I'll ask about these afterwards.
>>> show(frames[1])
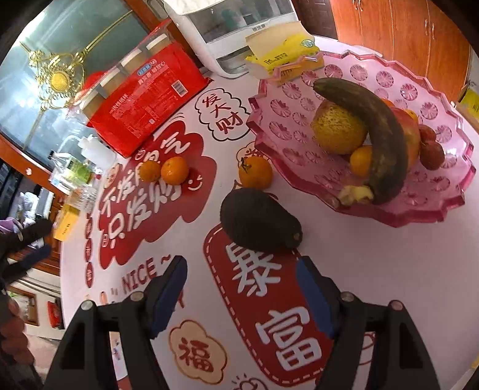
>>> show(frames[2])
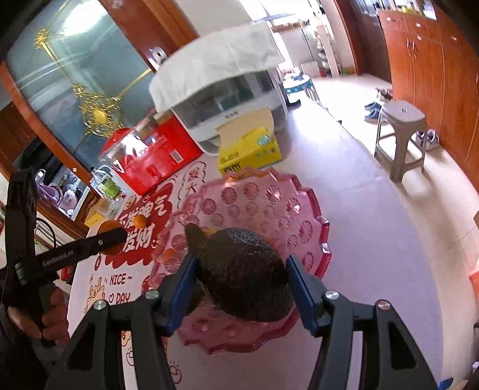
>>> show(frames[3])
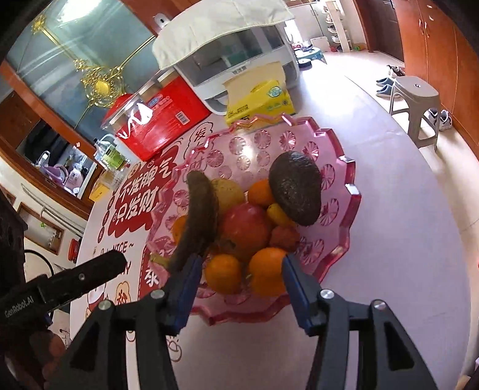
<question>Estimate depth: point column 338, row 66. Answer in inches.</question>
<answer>Roughly 65.3 inches from the viewpoint.</answer>
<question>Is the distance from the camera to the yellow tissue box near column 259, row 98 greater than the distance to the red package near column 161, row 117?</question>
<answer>No.</answer>
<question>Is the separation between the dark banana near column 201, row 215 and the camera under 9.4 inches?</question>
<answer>Yes.</answer>
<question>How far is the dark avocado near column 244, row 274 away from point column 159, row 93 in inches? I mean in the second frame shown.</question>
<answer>Estimated: 16.5 inches.</answer>
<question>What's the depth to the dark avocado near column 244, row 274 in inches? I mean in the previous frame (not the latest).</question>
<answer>The dark avocado near column 244, row 274 sits about 3.8 inches away.</answer>
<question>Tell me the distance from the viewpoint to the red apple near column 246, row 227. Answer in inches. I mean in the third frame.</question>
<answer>Looks like 7.4 inches.</answer>
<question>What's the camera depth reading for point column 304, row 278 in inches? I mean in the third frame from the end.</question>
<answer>3.7 inches or so.</answer>
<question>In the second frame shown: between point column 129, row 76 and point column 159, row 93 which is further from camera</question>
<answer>Point column 129, row 76, it's more distant.</answer>
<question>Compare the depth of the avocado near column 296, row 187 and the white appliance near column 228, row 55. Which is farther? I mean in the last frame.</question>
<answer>That's the white appliance.</answer>
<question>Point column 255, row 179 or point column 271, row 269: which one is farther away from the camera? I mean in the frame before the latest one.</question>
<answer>Point column 255, row 179, by depth.</answer>
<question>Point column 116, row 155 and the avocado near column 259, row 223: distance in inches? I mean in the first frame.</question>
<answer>I'd say 20.8 inches.</answer>
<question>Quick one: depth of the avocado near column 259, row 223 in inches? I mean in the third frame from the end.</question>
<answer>6.3 inches or so.</answer>
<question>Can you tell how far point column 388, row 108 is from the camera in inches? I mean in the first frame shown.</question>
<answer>4.4 inches.</answer>
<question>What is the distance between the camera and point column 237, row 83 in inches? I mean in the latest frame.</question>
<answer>Depth: 13.8 inches.</answer>
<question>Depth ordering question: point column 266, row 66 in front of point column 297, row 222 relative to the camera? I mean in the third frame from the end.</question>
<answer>No.</answer>
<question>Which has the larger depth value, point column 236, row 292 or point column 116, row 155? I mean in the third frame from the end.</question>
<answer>Farther: point column 116, row 155</answer>
